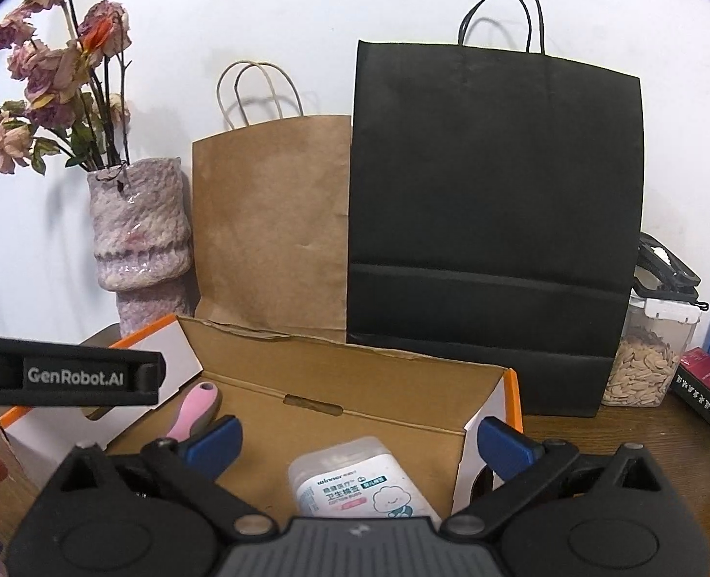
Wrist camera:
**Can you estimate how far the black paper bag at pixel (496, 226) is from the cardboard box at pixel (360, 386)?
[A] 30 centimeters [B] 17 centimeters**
[B]

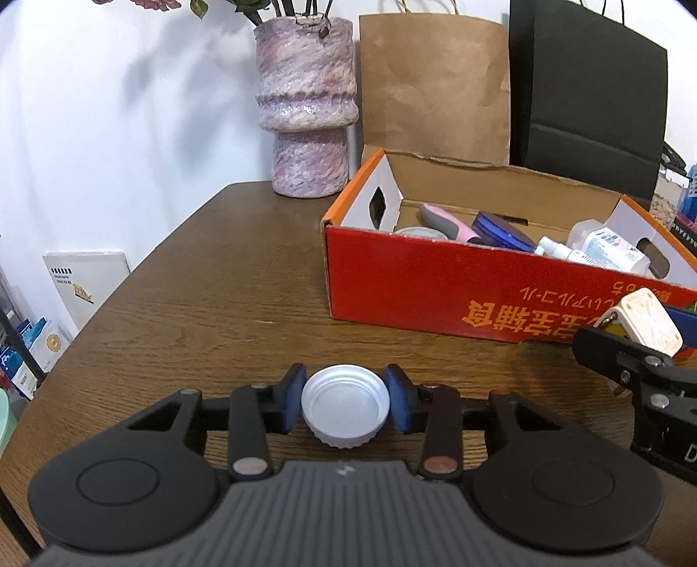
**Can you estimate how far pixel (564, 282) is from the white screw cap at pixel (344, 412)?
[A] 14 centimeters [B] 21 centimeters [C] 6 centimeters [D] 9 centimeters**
[A]

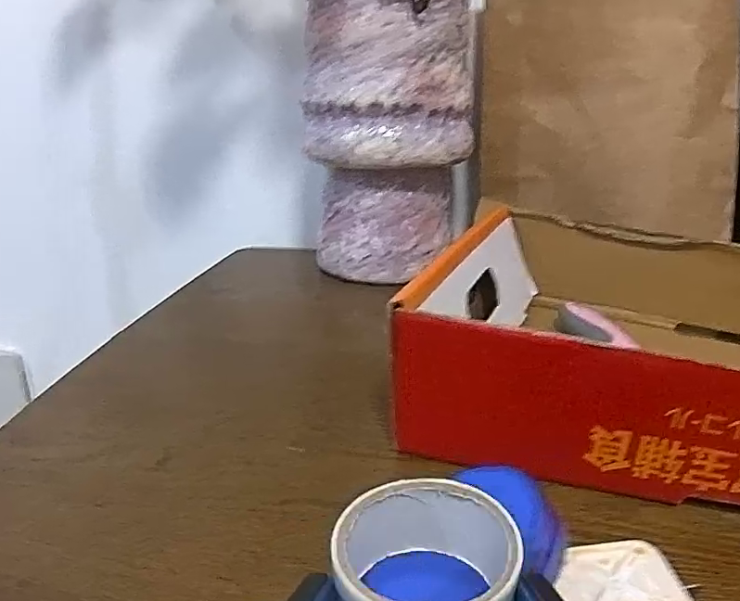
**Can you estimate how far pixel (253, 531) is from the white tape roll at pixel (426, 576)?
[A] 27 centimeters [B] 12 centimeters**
[B]

